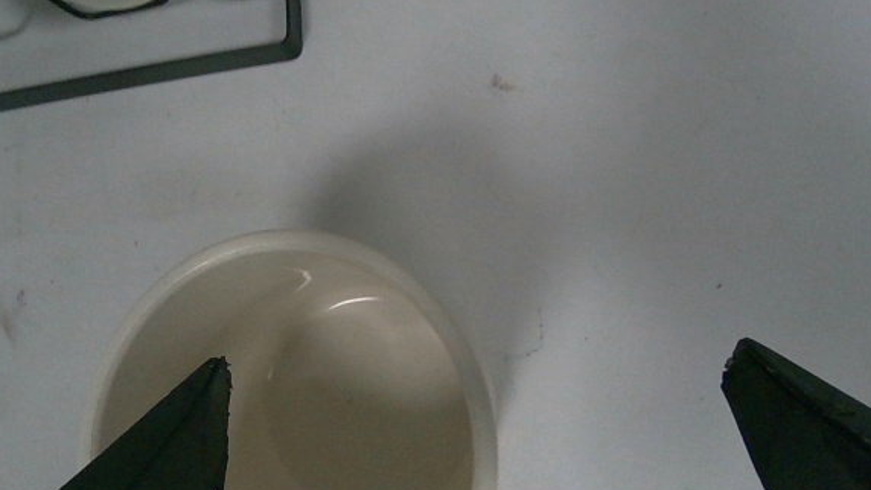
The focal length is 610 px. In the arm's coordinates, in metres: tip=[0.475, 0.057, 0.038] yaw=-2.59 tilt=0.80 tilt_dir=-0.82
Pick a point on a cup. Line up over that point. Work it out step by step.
Cup: at (363, 469)
Where the gripper would land: (467, 366)
Offset right in the picture ≈ -0.044 m
Offset up in the picture ≈ -0.033 m
Picture right, in the arm's axes = (cos(yaw), sin(yaw)) = (cos(-2.59), sin(-2.59)) = (-0.852, -0.524)
Picture up, in the arm's axes = (-sin(yaw), cos(yaw)) = (0.524, -0.852)
Move = offset right * picture right + offset up * picture up = -0.044 * (-0.852, -0.524) + (-0.033) * (0.524, -0.852) = (0.020, 0.051) m
Goal = tip + move = (0.475, 0.057) + (0.020, 0.051) = (0.495, 0.108) m
Distance to move = sqrt(0.020^2 + 0.051^2) = 0.055 m
Lined up already (within 0.02 m)? 0.055 >= 0.02, so no
